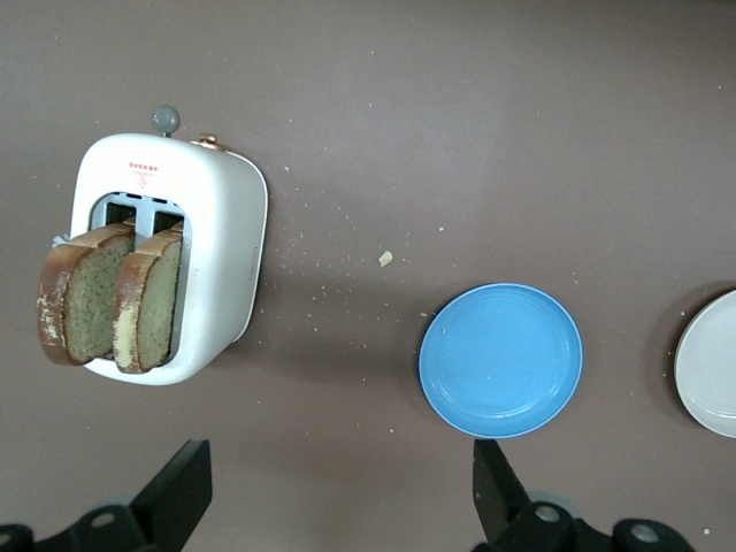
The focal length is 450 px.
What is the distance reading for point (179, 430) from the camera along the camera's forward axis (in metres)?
0.579

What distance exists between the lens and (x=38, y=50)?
49.7 centimetres

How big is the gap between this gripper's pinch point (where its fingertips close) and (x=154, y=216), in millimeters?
298

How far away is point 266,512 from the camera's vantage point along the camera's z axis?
600 mm

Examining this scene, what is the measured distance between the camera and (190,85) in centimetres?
50.3

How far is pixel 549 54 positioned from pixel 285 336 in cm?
44.9

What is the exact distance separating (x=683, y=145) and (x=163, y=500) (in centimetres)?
61.4

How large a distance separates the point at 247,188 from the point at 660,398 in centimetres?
56.6

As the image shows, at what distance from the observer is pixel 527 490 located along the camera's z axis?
0.592 meters

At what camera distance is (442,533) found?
23.75 inches

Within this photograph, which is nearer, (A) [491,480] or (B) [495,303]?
(A) [491,480]

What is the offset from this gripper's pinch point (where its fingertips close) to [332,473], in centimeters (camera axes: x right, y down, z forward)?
(-4.1, 19.3, 42.4)

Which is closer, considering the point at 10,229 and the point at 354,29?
the point at 354,29

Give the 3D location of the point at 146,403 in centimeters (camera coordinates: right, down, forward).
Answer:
(-29.1, 15.8, 57.2)

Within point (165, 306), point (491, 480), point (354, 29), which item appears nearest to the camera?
point (491, 480)

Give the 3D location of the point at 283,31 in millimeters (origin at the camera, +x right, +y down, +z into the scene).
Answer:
(-99, -278, 493)

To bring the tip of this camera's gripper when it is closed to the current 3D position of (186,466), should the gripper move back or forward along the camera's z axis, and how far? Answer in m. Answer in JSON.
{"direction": "back", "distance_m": 0.033}

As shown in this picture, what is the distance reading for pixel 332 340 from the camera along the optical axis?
1.826 ft

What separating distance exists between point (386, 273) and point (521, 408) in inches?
9.63

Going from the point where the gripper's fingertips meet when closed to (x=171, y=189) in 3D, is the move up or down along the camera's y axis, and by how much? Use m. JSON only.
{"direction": "up", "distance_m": 0.138}

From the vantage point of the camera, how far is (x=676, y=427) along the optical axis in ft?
1.885

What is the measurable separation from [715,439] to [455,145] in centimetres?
51.0

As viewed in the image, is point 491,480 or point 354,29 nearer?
point 491,480

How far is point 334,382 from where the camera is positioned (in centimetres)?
56.6

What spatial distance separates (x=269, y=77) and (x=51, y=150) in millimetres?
271

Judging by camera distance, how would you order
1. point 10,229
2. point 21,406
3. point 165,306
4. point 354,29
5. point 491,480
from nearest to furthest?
1. point 491,480
2. point 165,306
3. point 354,29
4. point 10,229
5. point 21,406

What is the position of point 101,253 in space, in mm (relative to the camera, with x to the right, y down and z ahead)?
(-211, -22, 346)
